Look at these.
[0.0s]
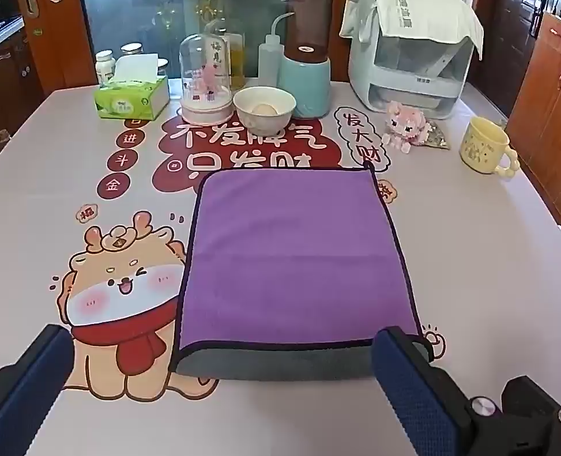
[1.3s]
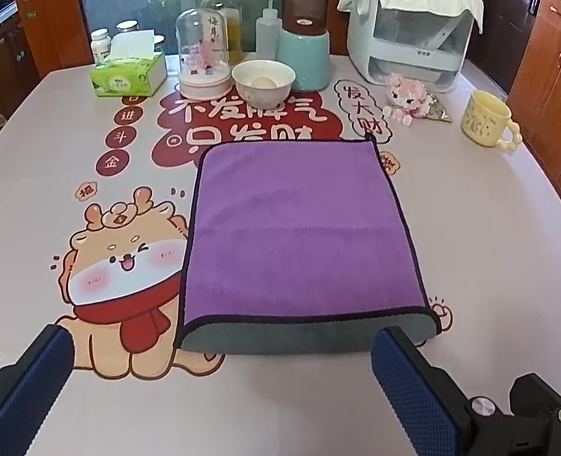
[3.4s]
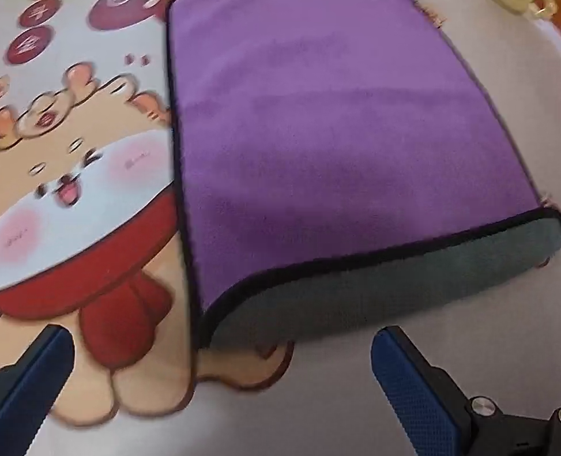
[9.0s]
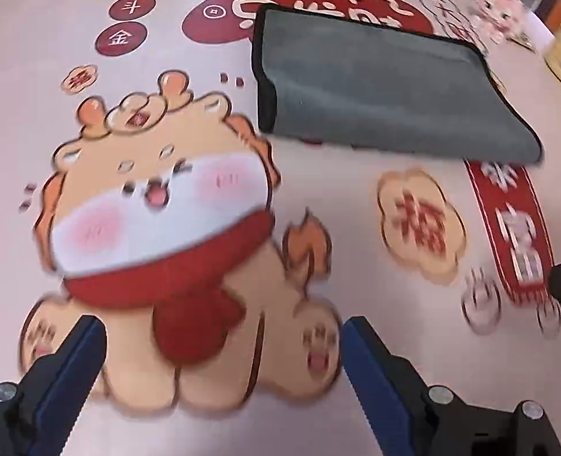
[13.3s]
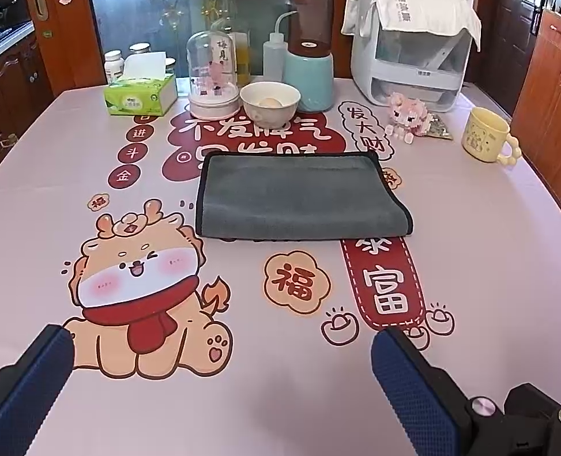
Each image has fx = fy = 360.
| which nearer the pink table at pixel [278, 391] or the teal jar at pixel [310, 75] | pink table |
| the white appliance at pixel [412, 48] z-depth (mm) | 659 |
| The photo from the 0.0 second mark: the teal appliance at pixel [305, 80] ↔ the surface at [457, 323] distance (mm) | 487 |
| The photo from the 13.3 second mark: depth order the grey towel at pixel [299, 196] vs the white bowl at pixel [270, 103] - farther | white bowl |
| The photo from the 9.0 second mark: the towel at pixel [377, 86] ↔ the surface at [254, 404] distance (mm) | 274 |
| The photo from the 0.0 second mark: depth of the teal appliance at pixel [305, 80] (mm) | 629 |
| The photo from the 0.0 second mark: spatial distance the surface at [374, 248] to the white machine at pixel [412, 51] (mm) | 450 |
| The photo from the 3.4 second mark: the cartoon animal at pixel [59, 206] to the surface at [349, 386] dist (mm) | 205 |
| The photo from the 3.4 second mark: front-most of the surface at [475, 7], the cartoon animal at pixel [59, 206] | cartoon animal at pixel [59, 206] |
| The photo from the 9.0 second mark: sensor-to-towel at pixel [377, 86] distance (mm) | 296 |
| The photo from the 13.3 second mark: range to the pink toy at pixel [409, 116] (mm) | 635 |
